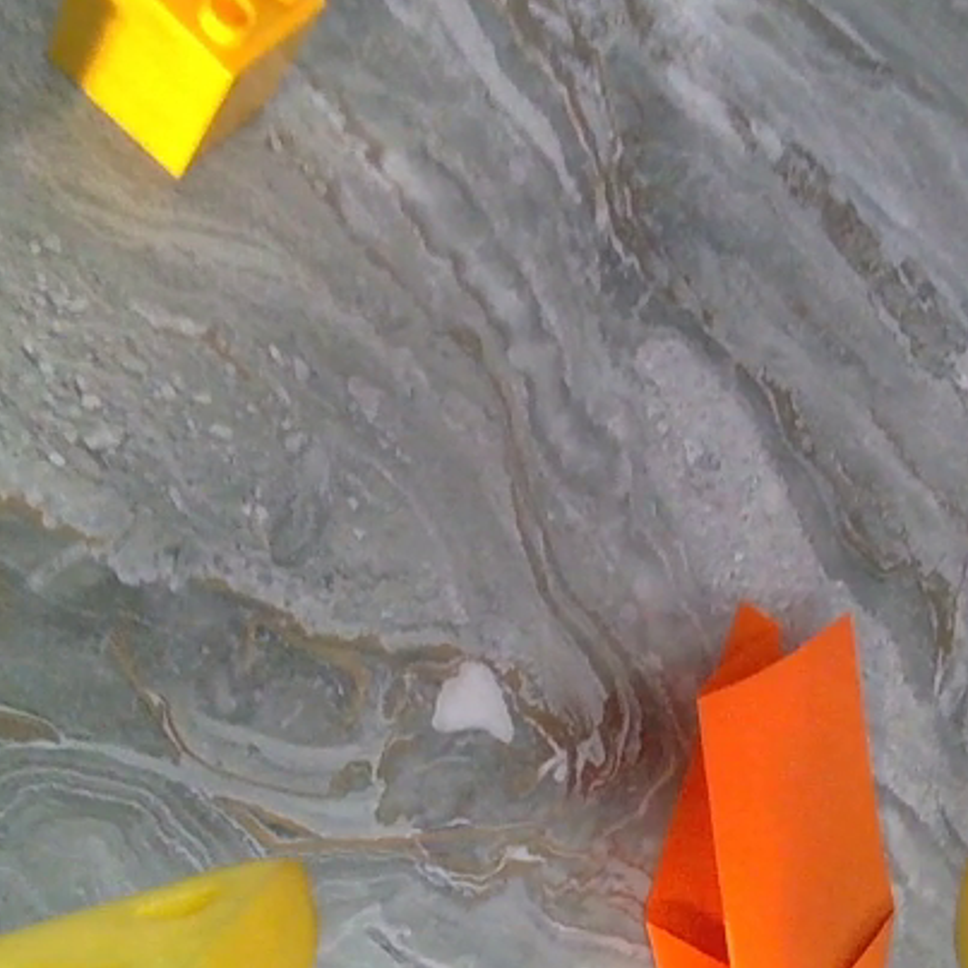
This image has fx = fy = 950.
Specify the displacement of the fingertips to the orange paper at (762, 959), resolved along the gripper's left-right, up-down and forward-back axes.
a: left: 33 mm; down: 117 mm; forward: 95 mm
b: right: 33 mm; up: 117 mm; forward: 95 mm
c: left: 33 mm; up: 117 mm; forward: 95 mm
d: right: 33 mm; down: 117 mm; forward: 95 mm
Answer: d
